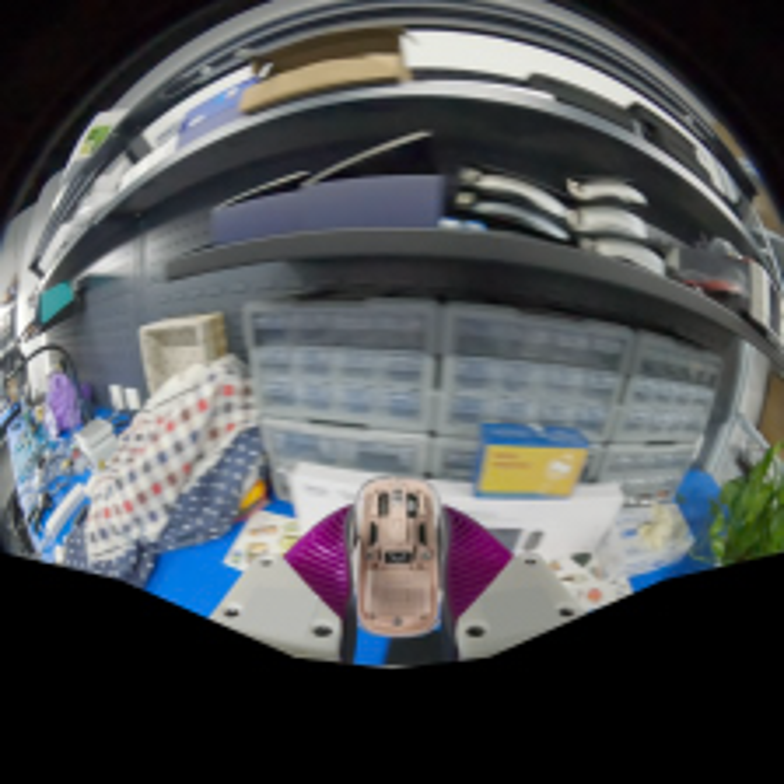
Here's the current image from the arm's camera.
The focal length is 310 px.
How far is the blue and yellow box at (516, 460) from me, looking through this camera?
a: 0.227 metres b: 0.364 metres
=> b
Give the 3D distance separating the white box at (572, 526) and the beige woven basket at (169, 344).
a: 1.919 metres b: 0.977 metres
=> b
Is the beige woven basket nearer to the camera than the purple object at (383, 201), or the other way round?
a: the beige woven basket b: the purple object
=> b
